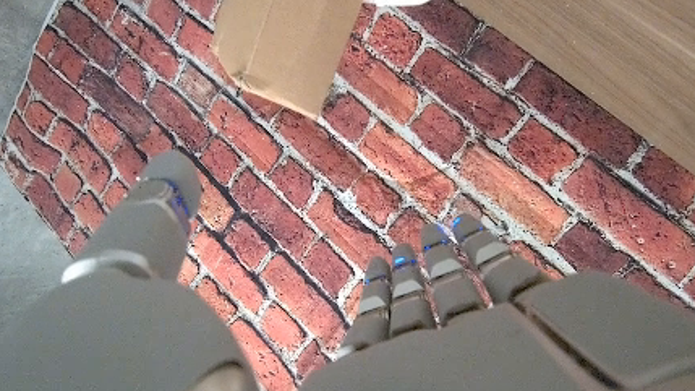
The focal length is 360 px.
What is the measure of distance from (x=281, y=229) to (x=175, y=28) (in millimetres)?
442

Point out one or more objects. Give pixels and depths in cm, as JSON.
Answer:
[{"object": "cardboard", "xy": [297, 15], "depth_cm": 20.0}]

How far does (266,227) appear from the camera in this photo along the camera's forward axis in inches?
25.89

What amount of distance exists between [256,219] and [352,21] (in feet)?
1.644

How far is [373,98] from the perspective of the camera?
25.02 inches

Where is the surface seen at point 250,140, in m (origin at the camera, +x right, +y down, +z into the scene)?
(-0.182, -0.091, 0.696)

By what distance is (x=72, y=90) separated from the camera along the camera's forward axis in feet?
2.741

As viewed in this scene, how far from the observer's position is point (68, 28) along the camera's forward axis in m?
0.845

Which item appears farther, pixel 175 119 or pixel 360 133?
pixel 175 119

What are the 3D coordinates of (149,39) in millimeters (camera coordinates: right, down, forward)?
(-406, -288, 789)

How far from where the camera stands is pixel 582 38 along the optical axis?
17.82 inches

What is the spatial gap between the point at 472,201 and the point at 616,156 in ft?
0.658

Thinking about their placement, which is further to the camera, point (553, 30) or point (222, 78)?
point (222, 78)

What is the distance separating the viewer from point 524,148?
1.794 feet

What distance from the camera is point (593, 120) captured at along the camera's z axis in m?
0.530

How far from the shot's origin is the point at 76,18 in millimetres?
840

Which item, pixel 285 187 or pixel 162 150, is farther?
pixel 162 150

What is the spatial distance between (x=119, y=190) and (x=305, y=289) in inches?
18.24
